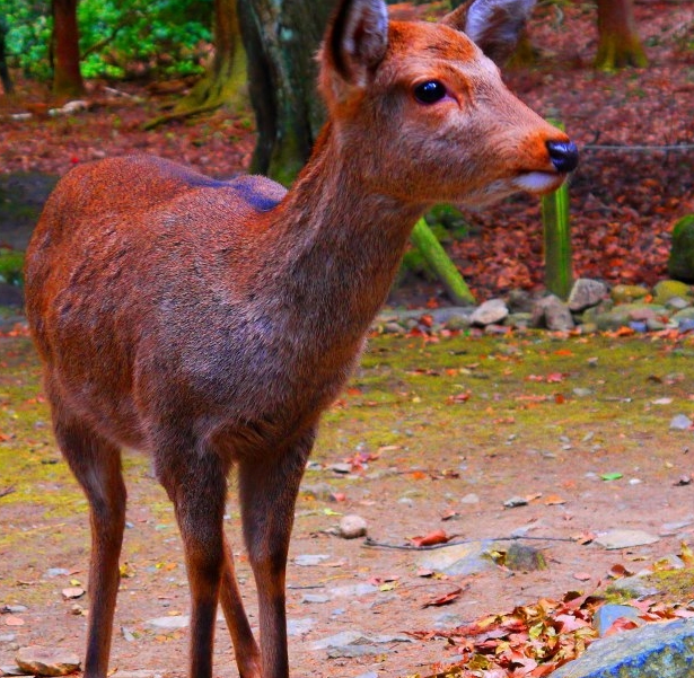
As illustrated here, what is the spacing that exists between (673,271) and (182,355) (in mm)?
9672

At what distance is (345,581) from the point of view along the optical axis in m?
5.65

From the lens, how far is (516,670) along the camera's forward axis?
13.3 feet

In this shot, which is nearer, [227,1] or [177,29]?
[227,1]

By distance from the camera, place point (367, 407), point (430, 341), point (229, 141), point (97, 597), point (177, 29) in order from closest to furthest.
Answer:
point (97, 597) → point (367, 407) → point (430, 341) → point (229, 141) → point (177, 29)

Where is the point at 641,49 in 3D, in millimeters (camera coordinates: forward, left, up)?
(21482, -4946, 4869)

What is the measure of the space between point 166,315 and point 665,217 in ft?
38.5

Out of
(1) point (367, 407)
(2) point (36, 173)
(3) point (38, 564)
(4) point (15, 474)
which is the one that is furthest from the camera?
(2) point (36, 173)

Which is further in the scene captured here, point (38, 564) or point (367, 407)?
point (367, 407)

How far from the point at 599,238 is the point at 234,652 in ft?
33.6

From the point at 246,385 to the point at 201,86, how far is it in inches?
842

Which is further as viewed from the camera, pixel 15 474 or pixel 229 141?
pixel 229 141

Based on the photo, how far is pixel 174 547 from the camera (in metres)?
6.28

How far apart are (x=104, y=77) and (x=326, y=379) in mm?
25655

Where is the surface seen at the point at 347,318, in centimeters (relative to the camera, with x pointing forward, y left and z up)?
(368, 0, 6)

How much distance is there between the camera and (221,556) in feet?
12.5

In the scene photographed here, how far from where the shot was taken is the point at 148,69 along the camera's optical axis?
28.4 m

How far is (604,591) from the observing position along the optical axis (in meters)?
4.74

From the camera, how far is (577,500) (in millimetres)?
6449

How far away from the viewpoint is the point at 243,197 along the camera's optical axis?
433 centimetres

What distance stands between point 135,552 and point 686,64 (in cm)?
1736

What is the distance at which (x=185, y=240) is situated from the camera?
405 cm

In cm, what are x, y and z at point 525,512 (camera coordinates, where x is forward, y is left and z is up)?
(635, -89, -87)
